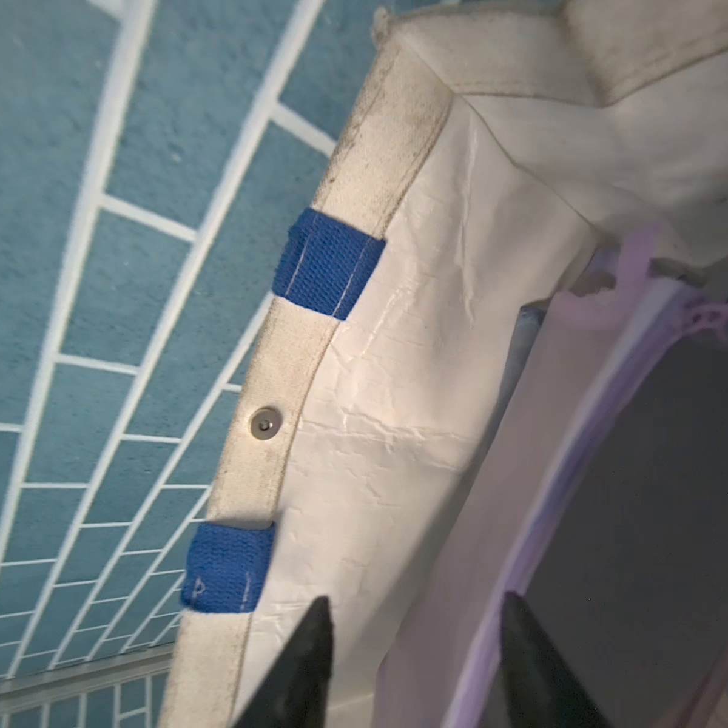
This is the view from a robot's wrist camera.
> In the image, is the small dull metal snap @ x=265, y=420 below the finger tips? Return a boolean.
false
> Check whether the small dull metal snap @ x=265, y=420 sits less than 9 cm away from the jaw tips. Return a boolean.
false
